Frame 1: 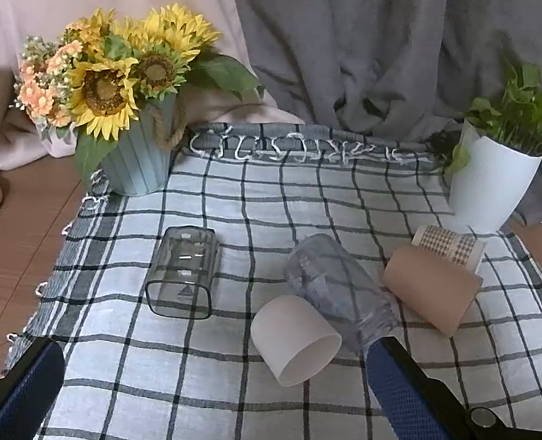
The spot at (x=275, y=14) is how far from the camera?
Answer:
50.7 cm
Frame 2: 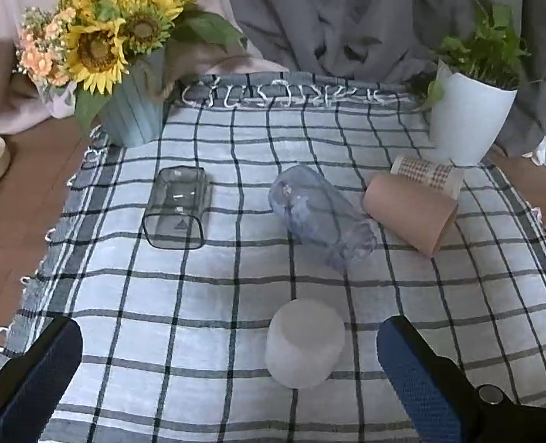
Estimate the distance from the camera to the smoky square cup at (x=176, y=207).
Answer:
37.4 cm
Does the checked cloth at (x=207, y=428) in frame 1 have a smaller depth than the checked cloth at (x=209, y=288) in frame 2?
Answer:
yes
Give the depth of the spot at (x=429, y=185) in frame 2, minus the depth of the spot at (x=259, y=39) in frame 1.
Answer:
-15.5 cm
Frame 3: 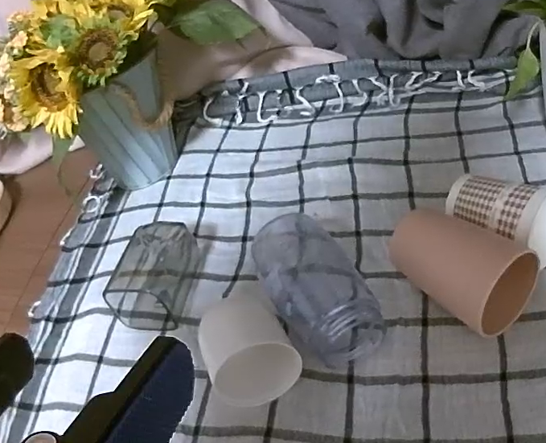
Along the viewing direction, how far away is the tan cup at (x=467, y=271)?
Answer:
32.4 cm
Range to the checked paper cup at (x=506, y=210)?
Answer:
35.9 cm
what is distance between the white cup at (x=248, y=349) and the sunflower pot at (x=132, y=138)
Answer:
34.3 cm
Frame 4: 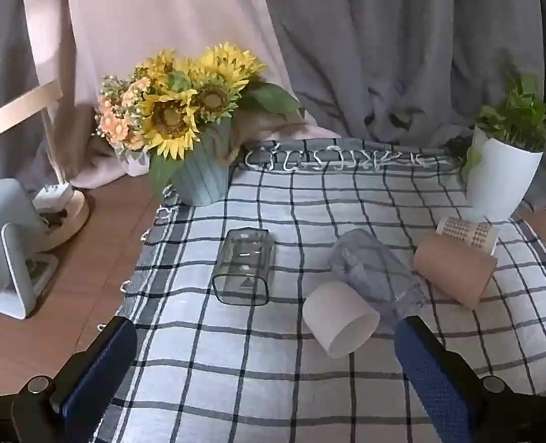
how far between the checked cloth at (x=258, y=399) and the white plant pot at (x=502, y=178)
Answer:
49.4 cm
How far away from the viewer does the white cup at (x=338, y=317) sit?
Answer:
29.4 cm
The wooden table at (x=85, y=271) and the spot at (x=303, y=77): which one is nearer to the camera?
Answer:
the wooden table at (x=85, y=271)
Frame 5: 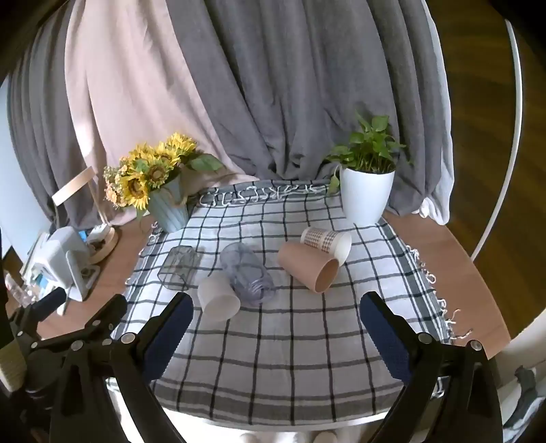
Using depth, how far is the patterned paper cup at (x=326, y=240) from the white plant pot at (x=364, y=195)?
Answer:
15.3 cm
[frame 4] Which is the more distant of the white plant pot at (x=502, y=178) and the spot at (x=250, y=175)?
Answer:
the spot at (x=250, y=175)
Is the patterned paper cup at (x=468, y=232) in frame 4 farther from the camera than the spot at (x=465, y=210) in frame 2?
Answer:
no
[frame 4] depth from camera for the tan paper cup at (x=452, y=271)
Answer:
33.7 cm
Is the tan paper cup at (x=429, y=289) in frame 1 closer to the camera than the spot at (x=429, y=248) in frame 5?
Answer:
yes
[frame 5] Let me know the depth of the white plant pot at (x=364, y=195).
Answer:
44.8 cm
